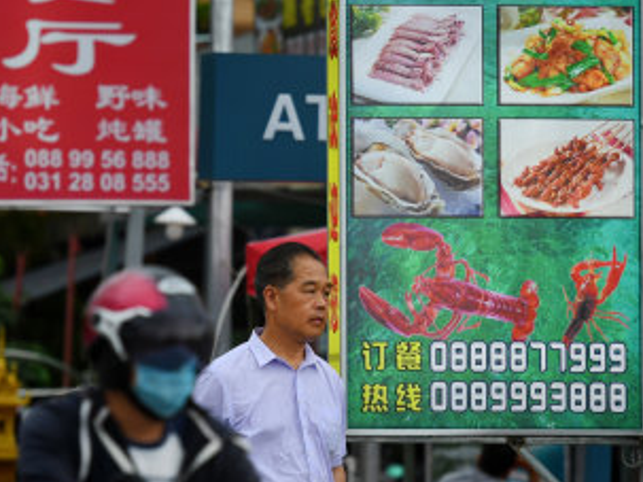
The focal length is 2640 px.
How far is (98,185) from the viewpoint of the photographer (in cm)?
1630

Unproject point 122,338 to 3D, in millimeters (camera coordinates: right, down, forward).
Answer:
(-454, 222, 6016)

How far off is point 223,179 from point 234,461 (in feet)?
30.0

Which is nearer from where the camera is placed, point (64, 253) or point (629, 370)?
point (629, 370)

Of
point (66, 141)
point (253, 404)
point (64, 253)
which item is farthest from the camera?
point (64, 253)

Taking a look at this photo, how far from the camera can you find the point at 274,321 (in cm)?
936

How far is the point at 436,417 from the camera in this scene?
33.3 ft

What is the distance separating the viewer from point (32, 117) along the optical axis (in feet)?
53.4

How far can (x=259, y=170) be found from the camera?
50.3 ft

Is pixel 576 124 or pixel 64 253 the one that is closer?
pixel 576 124

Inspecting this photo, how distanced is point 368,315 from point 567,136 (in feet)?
3.39

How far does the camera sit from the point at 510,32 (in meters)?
10.2

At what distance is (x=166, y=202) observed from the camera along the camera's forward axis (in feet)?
53.7

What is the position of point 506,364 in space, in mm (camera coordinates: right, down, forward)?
(709, 472, 10166)

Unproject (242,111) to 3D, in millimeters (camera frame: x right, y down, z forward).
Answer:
(-455, -750, 15306)

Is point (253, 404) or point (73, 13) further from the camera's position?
point (73, 13)

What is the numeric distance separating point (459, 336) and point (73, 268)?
31035 millimetres

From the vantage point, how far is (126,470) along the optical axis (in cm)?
610

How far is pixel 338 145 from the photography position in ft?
33.2

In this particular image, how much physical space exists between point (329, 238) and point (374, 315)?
354 mm

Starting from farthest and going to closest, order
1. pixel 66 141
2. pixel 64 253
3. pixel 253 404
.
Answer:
1. pixel 64 253
2. pixel 66 141
3. pixel 253 404

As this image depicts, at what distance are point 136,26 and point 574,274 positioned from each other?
265 inches

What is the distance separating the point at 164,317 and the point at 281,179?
9.12 metres
